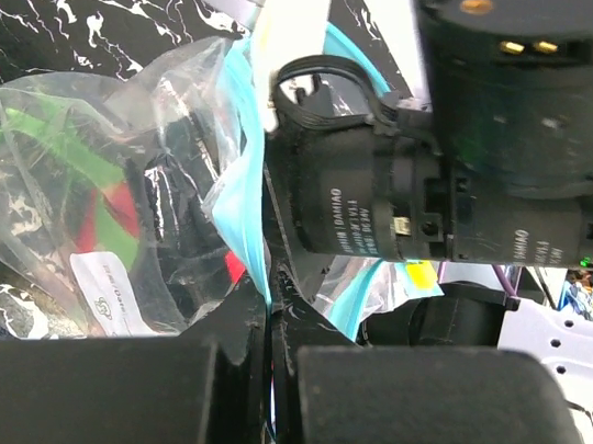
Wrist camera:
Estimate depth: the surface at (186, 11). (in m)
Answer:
about 0.315 m
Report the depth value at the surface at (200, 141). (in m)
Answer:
about 0.153 m
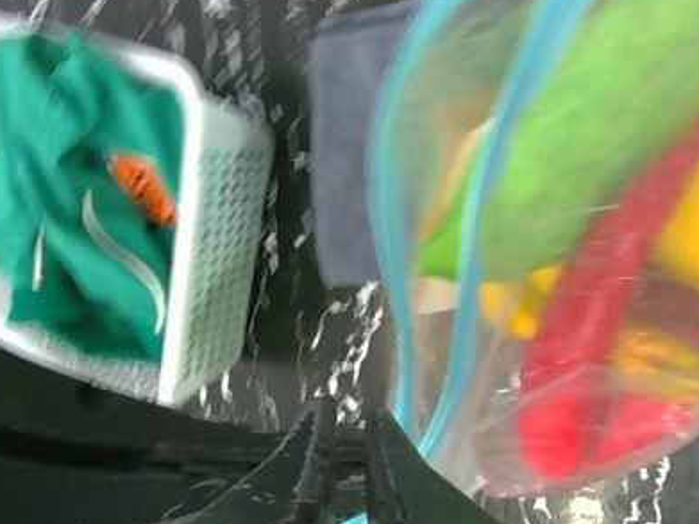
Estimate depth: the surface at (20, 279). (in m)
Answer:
about 0.533 m
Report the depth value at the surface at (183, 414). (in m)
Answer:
about 0.171 m
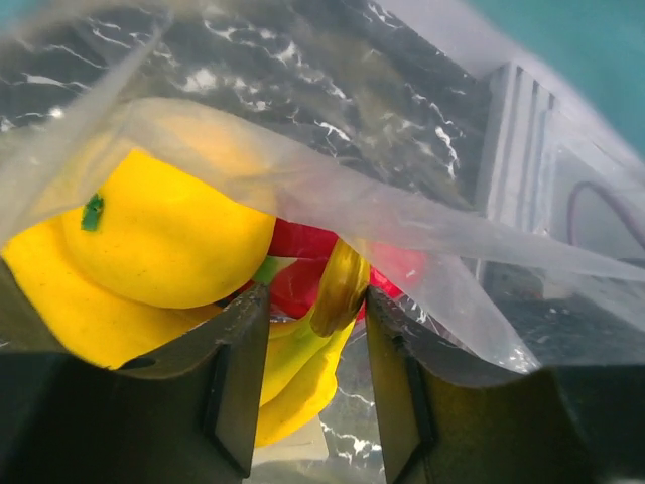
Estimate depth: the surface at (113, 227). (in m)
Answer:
about 0.134 m
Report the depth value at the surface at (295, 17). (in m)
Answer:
about 0.322 m
